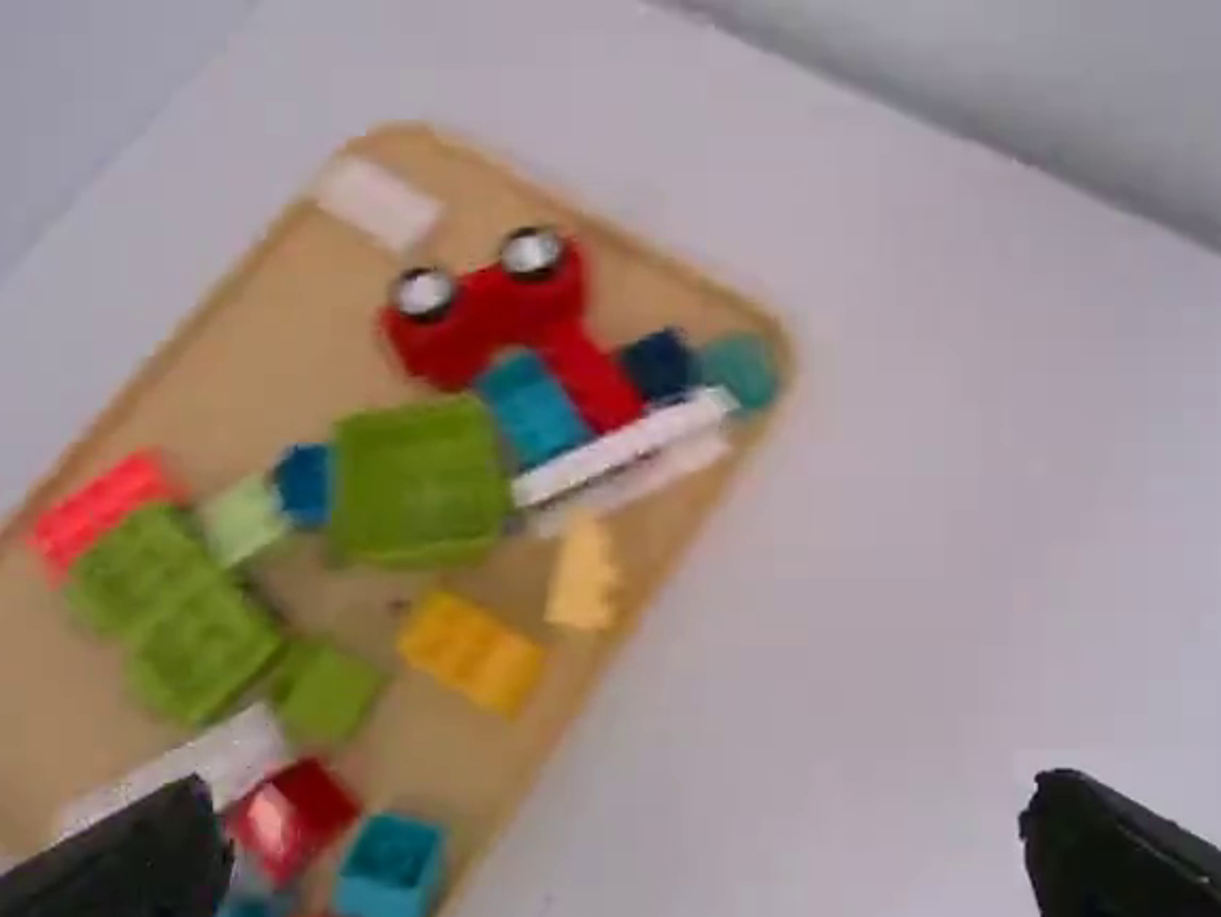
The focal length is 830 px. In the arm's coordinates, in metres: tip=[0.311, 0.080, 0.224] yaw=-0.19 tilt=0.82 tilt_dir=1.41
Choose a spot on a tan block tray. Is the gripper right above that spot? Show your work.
Tan block tray: pixel (264, 362)
Going straight down, the gripper lands at: (645, 829)
Gap right in the picture ≈ -0.185 m
Gap up in the picture ≈ 0.217 m
Picture right, in the arm's axes = (cos(yaw), sin(yaw)) = (cos(-0.19), sin(-0.19)) = (0.982, -0.189)
Picture up, in the arm's axes = (-sin(yaw), cos(yaw)) = (0.189, 0.982)
Move = gap right × picture right + gap up × picture up = -0.185 × (0.982, -0.189) + 0.217 × (0.189, 0.982) = (-0.141, 0.248) m
New position = tip + move = (0.311, 0.080) + (-0.141, 0.248) = (0.170, 0.328) m
Distance to move = √((-0.141)² + 0.248²) = 0.285 m
Lined up (within 0.02 m)? 0.285 ≥ 0.02, so no
